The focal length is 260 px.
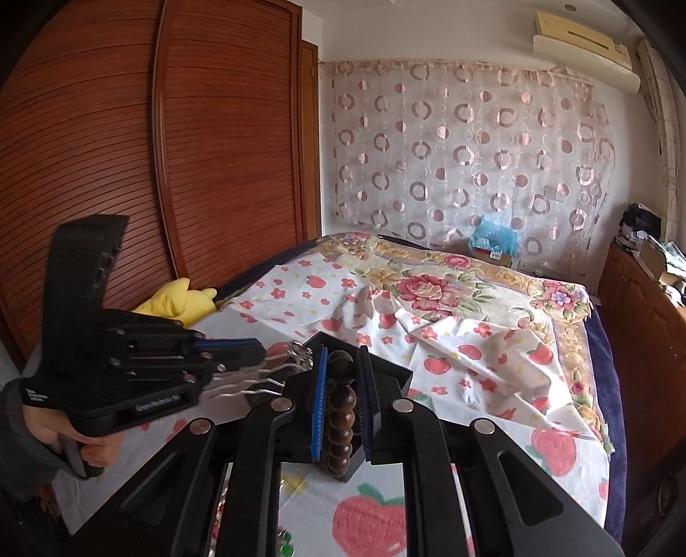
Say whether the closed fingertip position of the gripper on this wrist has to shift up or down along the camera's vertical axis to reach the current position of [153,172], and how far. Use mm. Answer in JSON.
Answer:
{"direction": "up", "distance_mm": 428}

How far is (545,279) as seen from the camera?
1.026 m

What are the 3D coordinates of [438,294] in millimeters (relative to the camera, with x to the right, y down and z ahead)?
(391, 24, 1027)

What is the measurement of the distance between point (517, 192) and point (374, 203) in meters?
1.168

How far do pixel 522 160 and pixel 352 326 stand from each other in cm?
168.0

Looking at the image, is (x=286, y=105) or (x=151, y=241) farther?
(x=286, y=105)

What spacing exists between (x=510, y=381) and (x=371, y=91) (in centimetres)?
212.7

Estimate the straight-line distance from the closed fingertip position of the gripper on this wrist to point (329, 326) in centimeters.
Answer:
72.0

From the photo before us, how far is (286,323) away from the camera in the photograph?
0.760 m

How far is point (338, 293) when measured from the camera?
1.022 m

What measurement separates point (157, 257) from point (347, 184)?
1.743 m

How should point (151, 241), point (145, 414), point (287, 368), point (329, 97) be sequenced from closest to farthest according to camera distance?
point (145, 414) → point (287, 368) → point (151, 241) → point (329, 97)

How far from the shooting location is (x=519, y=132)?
1269mm

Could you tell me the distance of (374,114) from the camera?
5.729 ft

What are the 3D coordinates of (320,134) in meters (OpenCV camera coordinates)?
(-0.196, -1.372, 2.055)

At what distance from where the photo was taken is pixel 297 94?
1.034 metres

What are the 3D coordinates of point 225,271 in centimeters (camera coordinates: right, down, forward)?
(-48.8, -7.4, 102.9)

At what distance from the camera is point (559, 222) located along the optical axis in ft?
4.461

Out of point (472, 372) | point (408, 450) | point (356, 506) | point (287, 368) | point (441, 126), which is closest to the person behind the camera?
point (408, 450)

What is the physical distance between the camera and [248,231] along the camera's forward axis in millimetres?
1088

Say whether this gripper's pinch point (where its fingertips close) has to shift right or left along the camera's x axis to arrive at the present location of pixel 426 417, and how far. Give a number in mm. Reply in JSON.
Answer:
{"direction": "right", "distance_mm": 25}

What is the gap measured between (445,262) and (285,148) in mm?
965

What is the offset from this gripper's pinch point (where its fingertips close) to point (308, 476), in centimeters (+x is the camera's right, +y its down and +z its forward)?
(-3.5, 15.1, 8.5)

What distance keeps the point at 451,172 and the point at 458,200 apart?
0.220m

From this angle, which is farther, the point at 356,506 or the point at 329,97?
the point at 329,97

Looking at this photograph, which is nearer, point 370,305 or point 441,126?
point 370,305

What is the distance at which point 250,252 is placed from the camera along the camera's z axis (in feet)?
3.710
